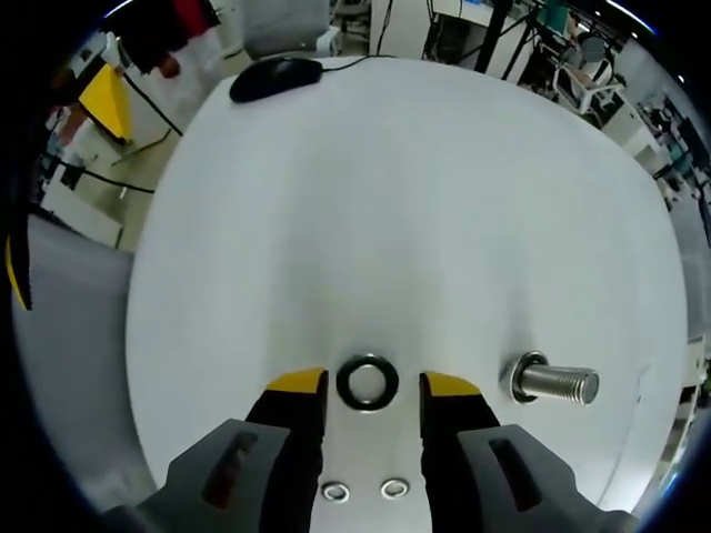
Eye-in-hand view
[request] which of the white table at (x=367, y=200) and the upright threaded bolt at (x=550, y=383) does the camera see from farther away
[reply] The white table, it's more distant.
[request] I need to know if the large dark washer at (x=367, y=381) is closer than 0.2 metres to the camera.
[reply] Yes
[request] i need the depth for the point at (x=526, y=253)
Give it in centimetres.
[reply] Roughly 14.9 centimetres from the viewpoint.
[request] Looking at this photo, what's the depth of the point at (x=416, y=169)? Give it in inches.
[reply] Roughly 6.5 inches from the viewpoint.
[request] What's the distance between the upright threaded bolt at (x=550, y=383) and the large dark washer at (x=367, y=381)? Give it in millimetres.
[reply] 105 millimetres
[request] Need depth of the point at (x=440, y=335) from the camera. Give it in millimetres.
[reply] 134 millimetres.
